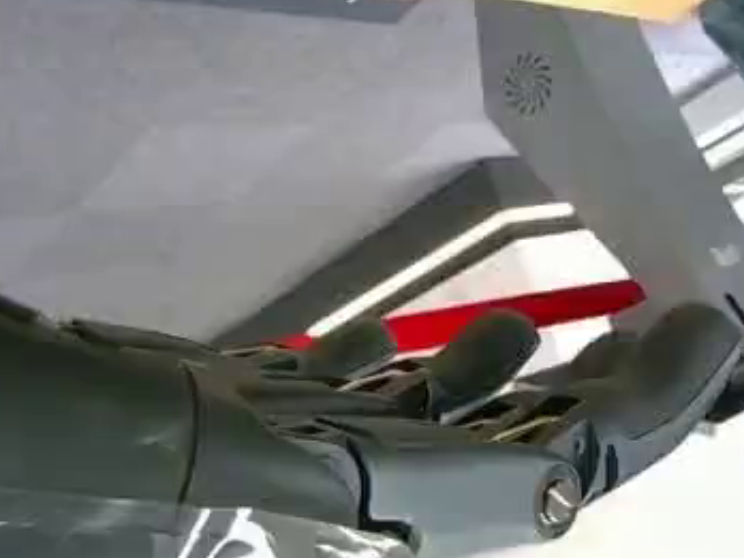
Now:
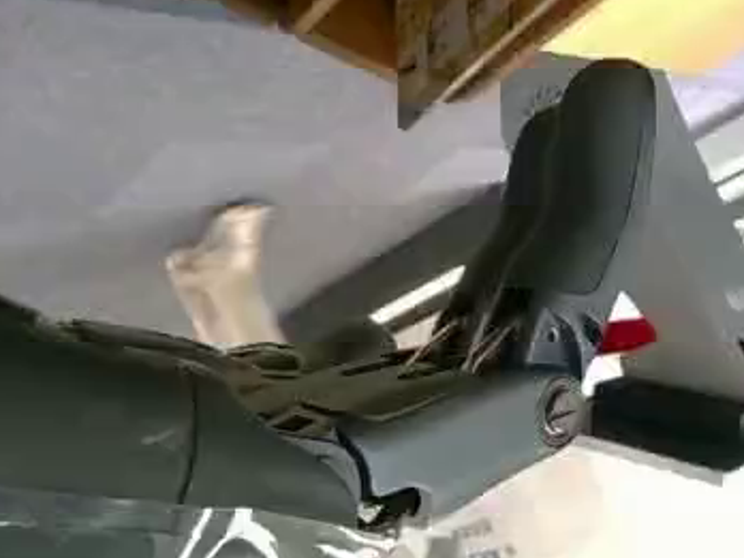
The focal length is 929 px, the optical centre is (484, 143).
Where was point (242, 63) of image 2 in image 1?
[222, 44]
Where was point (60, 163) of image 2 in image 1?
[44, 153]
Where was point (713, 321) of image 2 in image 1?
[699, 275]
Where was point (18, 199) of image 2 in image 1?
[3, 192]
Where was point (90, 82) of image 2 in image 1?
[70, 69]
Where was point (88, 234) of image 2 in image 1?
[76, 224]
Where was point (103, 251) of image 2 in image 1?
[92, 241]
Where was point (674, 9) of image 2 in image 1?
out of view
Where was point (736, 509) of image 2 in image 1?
[733, 472]
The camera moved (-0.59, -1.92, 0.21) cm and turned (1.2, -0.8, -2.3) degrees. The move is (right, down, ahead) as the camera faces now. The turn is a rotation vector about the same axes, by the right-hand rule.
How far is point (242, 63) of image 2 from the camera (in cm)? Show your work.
Same point in image 1: (222, 44)
Lens distortion: small
With the camera's turn undone = (222, 44) rotated by (-1.2, 0.8, 2.3) degrees = (240, 54)
Disparity in y = 54 − 63 = -9 px, too small to triangulate
Depth ≈ 201.4 cm
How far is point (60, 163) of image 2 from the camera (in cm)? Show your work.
Same point in image 1: (44, 153)
Lens distortion: small
With the camera's turn undone = (44, 153) rotated by (-1.2, 0.8, 2.3) degrees = (59, 155)
Disparity in y = 155 − 163 = -8 px, too small to triangulate
Depth ≈ 216.3 cm
